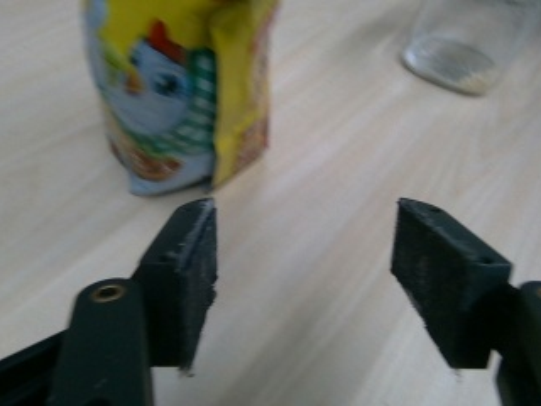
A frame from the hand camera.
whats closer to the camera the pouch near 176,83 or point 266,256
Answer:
the pouch near 176,83
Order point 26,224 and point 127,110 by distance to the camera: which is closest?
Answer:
point 127,110
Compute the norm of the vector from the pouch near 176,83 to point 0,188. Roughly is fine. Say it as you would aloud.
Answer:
thirteen centimetres
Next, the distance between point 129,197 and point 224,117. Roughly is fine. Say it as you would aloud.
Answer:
eight centimetres
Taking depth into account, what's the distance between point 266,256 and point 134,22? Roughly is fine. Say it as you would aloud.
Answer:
eleven centimetres
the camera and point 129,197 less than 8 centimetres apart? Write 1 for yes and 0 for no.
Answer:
0
